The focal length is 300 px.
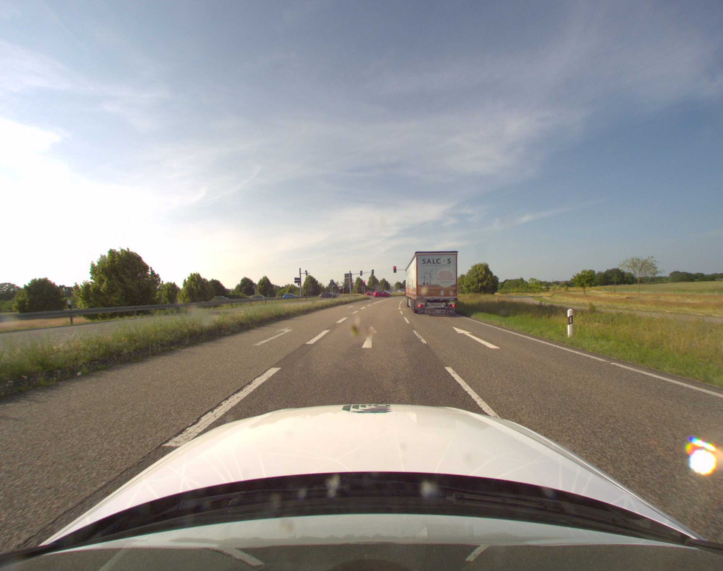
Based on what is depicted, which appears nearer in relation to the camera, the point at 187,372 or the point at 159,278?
the point at 187,372

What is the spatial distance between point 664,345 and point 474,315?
32.1 ft

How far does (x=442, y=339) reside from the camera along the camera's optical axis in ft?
31.0

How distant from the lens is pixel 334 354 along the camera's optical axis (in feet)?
24.3

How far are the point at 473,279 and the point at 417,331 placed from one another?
2086 inches

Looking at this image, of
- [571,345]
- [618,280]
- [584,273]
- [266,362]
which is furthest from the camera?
[618,280]

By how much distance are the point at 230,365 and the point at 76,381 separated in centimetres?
249

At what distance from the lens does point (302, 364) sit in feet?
21.2

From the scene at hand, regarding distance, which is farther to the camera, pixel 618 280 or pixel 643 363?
pixel 618 280

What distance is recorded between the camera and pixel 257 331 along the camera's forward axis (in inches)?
471

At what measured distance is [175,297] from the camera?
164ft

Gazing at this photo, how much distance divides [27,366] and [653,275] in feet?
133

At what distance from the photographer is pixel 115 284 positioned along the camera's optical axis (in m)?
21.7

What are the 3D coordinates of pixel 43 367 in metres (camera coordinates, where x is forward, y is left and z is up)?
(5.44, 5.86, -1.50)

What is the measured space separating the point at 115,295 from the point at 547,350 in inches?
1054

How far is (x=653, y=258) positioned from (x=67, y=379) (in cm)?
3931

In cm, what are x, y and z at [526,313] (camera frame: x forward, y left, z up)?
(1848, -1038, -179)

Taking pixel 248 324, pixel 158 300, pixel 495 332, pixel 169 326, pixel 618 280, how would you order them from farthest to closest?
pixel 618 280 → pixel 158 300 → pixel 248 324 → pixel 495 332 → pixel 169 326

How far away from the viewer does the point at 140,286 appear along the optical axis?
76.5 ft

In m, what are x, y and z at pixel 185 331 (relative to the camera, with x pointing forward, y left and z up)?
(9.47, 5.63, -1.46)

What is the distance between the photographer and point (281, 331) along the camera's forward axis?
11.7m

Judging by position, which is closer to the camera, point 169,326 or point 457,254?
point 169,326

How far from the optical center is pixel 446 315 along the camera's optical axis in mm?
19047
